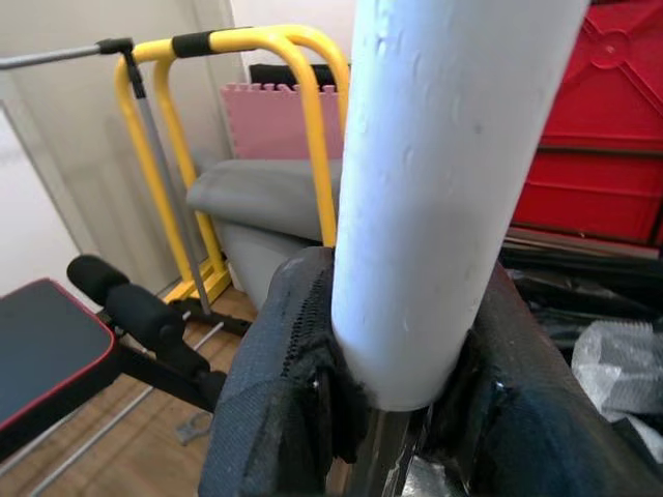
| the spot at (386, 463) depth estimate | 7.0 centimeters. |
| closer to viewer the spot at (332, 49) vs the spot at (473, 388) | The spot at (473, 388). |
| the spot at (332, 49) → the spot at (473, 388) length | 83.8 centimeters. |
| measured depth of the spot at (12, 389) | 48.0 centimeters. |
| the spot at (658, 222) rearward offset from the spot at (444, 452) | 78.7 centimeters. |
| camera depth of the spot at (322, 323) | 6.6 centimeters. |
